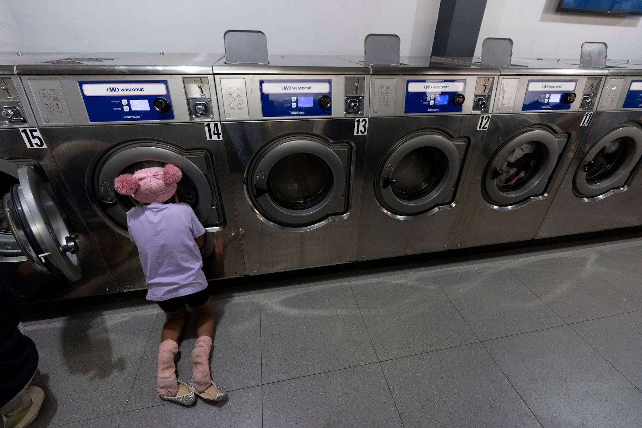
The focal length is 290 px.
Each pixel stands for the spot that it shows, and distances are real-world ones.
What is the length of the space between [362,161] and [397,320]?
2.63ft

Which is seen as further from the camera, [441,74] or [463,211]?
[463,211]

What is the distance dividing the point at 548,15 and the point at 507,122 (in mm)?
1203

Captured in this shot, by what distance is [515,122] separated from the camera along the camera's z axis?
1449 mm

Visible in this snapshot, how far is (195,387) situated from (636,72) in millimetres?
2513

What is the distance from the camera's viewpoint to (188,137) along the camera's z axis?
1140 mm

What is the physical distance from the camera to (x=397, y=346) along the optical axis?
1321mm

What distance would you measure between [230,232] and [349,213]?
0.60 meters

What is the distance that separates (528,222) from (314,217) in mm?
1390

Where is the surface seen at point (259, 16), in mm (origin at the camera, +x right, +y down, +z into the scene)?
(-350, -1114, 1646)

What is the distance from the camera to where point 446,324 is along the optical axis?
1434 mm

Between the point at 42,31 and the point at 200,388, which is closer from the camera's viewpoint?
the point at 200,388

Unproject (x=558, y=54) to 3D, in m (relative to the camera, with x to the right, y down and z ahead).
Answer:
(1.74, -1.16, 2.13)

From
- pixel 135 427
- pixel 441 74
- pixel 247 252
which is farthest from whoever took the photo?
pixel 247 252

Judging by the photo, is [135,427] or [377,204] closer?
[135,427]

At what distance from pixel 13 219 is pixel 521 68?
6.92 ft

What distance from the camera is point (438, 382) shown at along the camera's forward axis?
118cm

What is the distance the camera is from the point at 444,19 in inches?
70.2

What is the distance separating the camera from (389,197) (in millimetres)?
1503

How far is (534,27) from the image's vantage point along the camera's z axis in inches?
78.5

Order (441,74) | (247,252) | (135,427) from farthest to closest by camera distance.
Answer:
(247,252) > (441,74) > (135,427)

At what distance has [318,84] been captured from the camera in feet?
3.82

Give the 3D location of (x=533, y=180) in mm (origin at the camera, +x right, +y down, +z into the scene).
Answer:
(1232, -193, 1688)
